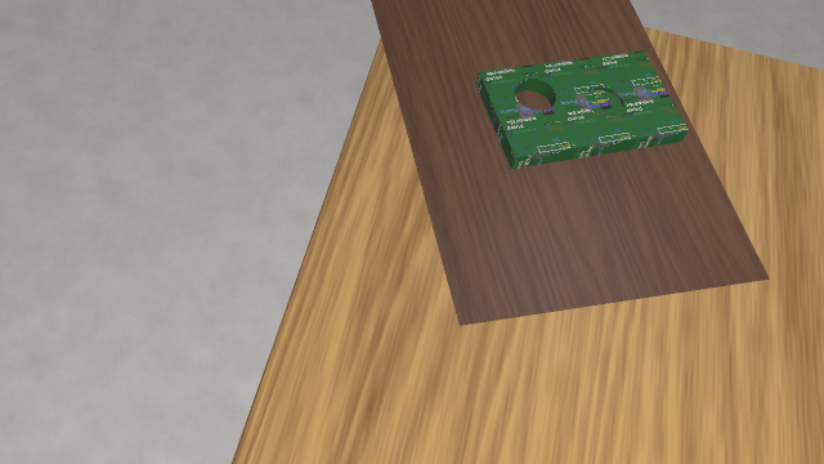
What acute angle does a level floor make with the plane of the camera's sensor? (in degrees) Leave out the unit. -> 34
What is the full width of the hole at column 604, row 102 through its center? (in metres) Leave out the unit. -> 0.045
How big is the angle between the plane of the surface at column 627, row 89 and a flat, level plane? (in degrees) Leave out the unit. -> 0
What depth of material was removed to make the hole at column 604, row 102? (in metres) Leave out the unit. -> 0.005
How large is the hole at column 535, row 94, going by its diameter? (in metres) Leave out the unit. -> 0.047
